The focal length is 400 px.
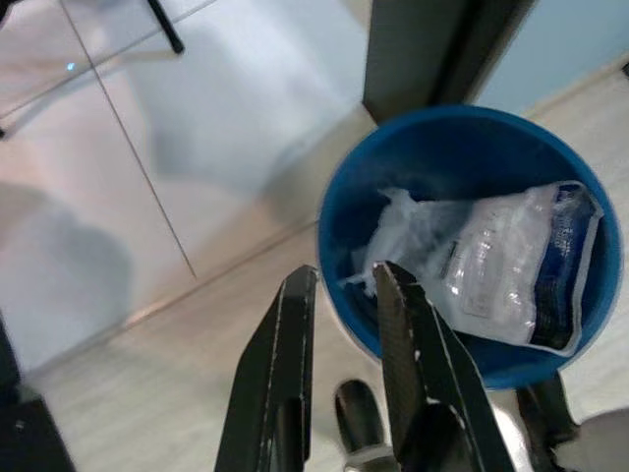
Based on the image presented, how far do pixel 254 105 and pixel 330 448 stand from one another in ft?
2.02

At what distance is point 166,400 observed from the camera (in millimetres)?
642

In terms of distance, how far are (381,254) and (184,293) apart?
0.34 metres

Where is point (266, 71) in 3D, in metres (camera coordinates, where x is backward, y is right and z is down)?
(-0.789, -0.101, -0.322)

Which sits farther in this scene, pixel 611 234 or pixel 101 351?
pixel 101 351

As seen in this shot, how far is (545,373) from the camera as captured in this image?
14.31 inches

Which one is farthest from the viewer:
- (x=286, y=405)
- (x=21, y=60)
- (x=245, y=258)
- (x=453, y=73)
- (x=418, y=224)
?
(x=21, y=60)

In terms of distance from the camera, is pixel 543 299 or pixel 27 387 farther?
pixel 27 387

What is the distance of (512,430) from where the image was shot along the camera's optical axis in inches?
24.08

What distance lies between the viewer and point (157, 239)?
0.71 metres

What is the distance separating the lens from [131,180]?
748 mm

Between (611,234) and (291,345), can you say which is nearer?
(291,345)

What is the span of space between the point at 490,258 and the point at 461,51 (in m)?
0.23

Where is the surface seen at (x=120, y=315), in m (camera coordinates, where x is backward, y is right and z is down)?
(-0.674, -0.334, 0.136)

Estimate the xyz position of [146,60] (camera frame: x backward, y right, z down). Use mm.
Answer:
(-809, -348, -354)

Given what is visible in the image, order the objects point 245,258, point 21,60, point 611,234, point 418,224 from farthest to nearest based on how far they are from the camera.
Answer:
point 21,60 > point 245,258 > point 418,224 > point 611,234

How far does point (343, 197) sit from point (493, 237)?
0.19 meters

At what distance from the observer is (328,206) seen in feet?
1.35

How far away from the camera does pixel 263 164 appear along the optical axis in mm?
739

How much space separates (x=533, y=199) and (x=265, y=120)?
49.7 centimetres

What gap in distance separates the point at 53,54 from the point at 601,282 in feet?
3.34

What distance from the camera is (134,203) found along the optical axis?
2.410 feet

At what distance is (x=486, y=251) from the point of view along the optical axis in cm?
47.8
